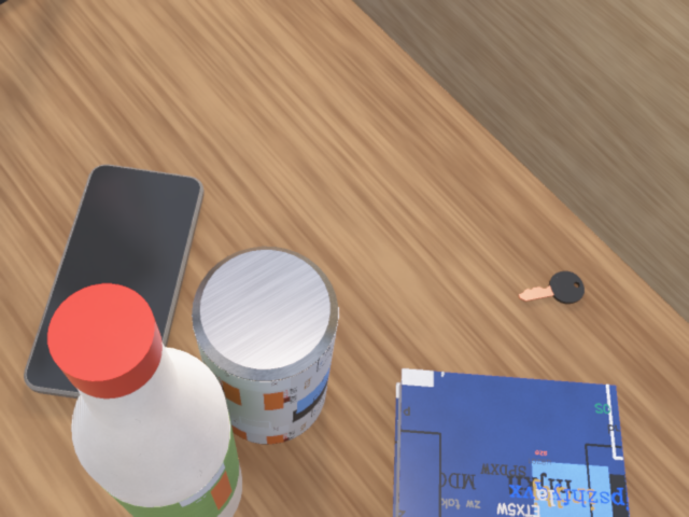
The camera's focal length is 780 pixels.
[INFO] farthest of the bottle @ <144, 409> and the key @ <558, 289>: the key
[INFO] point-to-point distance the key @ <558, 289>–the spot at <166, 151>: 0.274 m
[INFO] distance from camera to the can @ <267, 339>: 0.343 m
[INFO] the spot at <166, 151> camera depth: 0.529 m
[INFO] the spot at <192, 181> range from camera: 0.510 m
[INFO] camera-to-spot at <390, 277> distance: 0.498 m
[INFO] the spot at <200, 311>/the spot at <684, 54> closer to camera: the spot at <200, 311>
